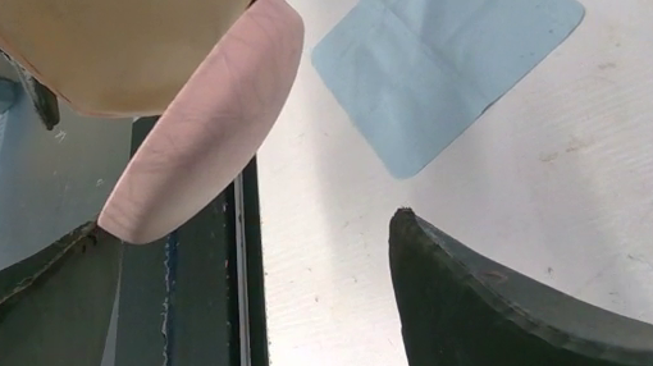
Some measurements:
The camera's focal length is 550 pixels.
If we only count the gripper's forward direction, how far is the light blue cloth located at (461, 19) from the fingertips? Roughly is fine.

20 centimeters

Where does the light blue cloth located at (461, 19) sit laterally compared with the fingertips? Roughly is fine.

12 centimeters right

